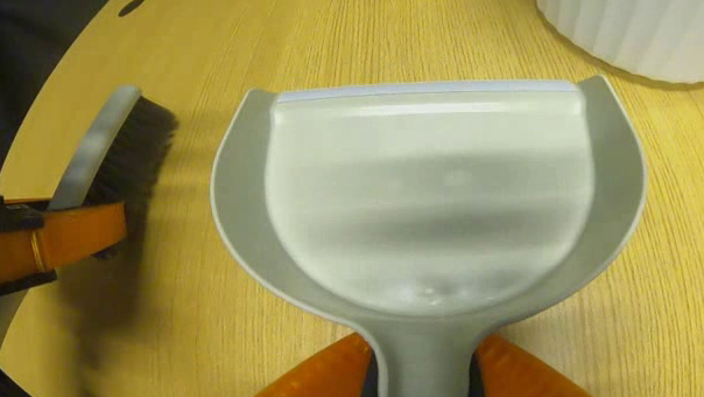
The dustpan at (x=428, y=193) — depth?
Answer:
16.7 centimeters
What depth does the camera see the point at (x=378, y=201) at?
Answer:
17.1 centimeters
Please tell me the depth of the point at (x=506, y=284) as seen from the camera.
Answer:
14.4 centimeters
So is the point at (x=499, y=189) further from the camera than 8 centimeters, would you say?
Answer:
yep
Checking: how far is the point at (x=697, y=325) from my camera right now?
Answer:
12.7 centimeters
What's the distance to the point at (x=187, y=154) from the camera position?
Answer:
26.2 centimeters
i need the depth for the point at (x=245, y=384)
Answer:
18.2 centimeters
